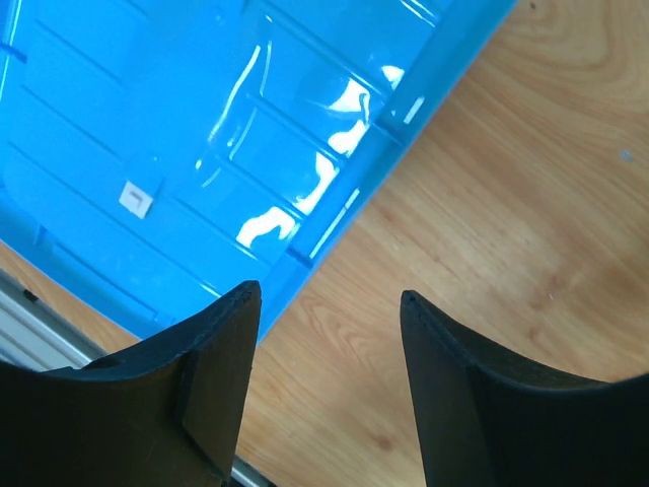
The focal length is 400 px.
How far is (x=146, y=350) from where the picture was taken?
0.273 feet

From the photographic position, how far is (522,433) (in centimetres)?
5.5

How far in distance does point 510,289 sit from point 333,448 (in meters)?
0.191

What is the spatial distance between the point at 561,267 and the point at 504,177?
2.49 inches

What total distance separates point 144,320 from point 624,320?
12.57 inches

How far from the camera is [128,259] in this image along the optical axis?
0.909 feet

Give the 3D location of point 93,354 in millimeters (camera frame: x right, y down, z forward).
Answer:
(-203, 92, 336)

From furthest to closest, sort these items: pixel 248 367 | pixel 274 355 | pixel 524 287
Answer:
pixel 274 355, pixel 524 287, pixel 248 367

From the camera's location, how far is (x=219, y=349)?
0.318 feet

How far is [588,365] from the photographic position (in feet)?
0.797

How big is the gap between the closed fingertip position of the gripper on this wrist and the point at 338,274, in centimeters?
10.8

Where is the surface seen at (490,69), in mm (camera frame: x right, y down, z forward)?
(80, -88, 196)

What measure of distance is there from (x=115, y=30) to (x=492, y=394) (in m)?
0.254

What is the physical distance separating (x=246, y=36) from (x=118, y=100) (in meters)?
0.089

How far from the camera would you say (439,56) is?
0.193 meters

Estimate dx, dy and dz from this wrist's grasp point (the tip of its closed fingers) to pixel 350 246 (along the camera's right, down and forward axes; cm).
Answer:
(1.3, -1.9, 9.9)

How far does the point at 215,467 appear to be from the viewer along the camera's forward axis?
0.317ft

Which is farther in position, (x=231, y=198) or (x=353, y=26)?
(x=231, y=198)

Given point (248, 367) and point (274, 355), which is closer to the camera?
point (248, 367)

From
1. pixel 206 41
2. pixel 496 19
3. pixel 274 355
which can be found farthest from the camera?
pixel 274 355

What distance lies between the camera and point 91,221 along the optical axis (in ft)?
0.885

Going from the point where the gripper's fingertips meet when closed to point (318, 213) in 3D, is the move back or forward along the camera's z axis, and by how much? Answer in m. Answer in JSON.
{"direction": "forward", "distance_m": 0.090}

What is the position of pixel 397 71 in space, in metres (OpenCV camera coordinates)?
(0.033, -0.089, 0.199)

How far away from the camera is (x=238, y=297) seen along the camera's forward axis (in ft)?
0.415

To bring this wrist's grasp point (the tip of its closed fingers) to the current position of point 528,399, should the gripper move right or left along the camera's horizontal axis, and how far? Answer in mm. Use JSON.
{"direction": "right", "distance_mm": 27}

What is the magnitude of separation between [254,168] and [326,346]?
0.132 m

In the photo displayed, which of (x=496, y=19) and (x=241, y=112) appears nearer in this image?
(x=496, y=19)
